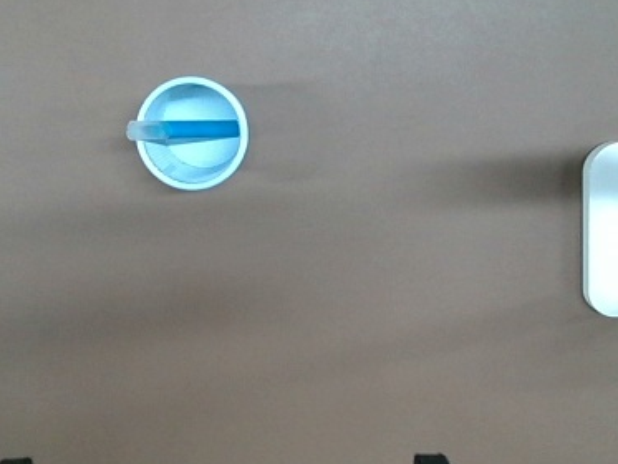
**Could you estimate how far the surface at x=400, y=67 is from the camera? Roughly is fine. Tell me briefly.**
The camera is 60 centimeters from the surface at x=400, y=67.

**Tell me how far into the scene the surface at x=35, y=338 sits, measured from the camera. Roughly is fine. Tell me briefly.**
64 centimeters or so.

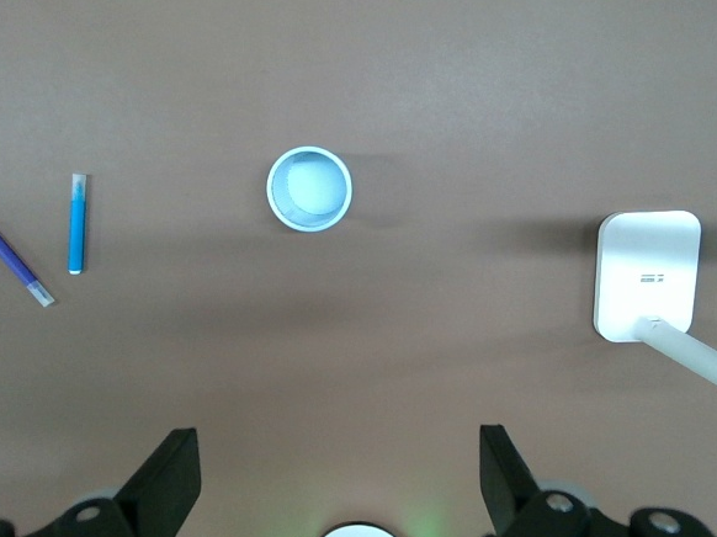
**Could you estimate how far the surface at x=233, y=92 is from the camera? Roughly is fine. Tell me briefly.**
The camera is 58 centimeters from the surface at x=233, y=92.

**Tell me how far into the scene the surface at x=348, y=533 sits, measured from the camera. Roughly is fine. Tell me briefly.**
70 centimeters or so.

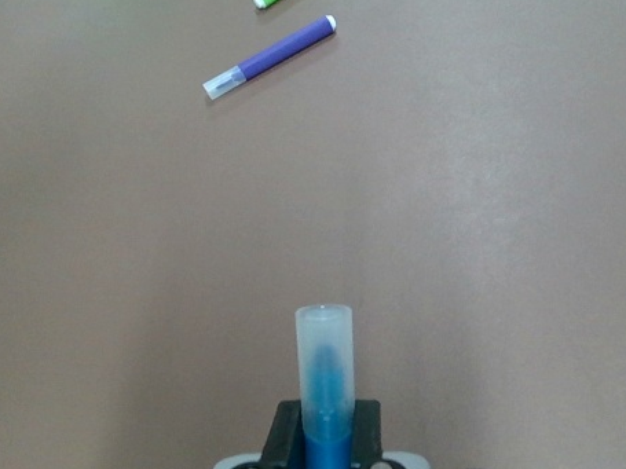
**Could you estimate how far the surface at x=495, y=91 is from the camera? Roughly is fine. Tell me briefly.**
The camera is 40 centimeters from the surface at x=495, y=91.

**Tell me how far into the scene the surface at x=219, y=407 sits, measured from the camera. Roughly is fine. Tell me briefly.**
33 centimeters or so.

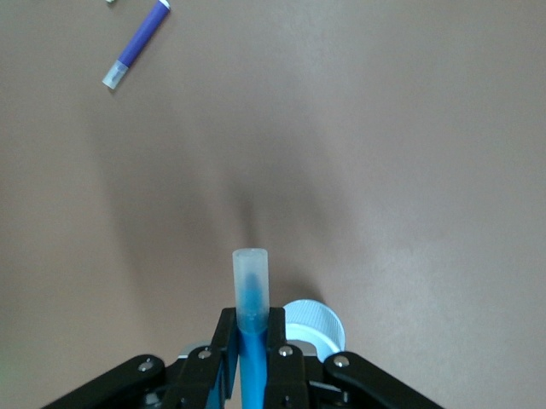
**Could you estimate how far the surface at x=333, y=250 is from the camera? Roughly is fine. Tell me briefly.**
The camera is 36 centimeters from the surface at x=333, y=250.

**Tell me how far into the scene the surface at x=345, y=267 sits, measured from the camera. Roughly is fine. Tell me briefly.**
36 centimeters or so.

